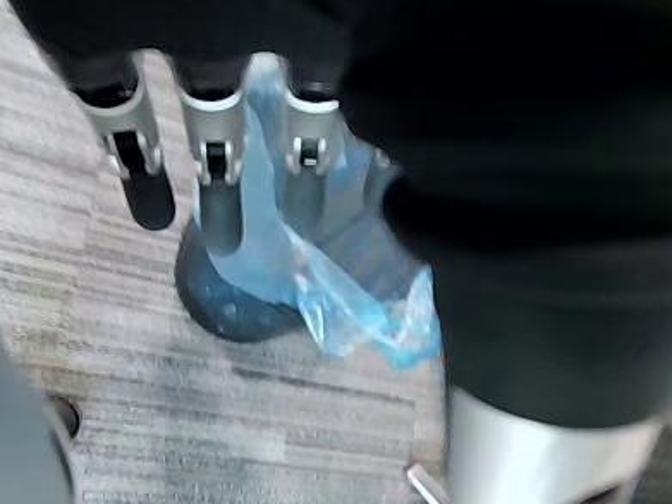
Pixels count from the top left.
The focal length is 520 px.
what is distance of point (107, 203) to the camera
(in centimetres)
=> Roughly 59.2 centimetres.
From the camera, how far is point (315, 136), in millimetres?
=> That's 142 millimetres.
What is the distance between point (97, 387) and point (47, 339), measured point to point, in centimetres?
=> ~7.3 centimetres
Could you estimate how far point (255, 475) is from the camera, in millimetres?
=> Roughly 580 millimetres from the viewpoint.
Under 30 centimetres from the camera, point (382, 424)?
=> No.
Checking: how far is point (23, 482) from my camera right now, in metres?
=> Somewhere near 0.095 metres.
